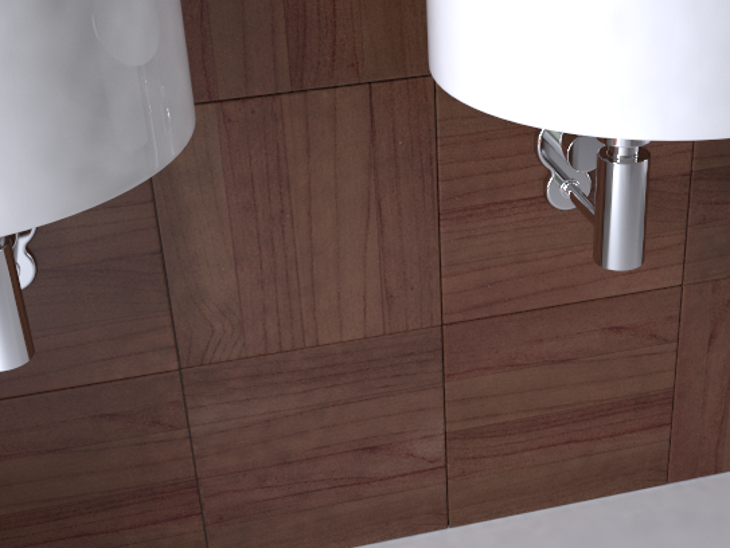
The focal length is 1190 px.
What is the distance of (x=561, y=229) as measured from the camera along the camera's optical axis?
1418mm

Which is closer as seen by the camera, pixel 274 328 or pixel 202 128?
pixel 202 128

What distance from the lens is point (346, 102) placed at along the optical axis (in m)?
1.29

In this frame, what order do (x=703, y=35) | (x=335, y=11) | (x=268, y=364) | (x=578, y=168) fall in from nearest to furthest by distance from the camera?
(x=703, y=35)
(x=335, y=11)
(x=578, y=168)
(x=268, y=364)

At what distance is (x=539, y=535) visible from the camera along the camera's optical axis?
1573 mm

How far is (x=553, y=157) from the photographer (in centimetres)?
136

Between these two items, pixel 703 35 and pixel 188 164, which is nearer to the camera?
pixel 703 35

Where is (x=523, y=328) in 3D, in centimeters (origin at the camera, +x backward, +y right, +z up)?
(-147, 20, -7)

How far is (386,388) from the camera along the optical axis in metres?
1.47

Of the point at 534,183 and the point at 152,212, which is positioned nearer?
the point at 152,212

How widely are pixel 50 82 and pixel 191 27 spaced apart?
0.41 meters

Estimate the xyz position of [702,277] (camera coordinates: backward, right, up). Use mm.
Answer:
(-1495, 428, -4)

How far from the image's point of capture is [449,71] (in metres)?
1.03

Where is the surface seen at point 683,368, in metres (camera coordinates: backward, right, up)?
(-1.56, 0.42, -0.12)

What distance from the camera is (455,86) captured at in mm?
1031

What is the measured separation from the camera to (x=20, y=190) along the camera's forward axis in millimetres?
834

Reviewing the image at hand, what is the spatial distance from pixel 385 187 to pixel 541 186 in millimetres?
188

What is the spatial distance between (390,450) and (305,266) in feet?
0.96

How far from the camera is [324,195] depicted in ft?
4.36

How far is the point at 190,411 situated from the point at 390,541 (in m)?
0.35

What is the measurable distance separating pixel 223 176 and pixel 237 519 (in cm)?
47

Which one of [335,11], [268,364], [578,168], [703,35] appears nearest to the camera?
[703,35]

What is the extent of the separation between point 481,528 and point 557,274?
1.24 feet
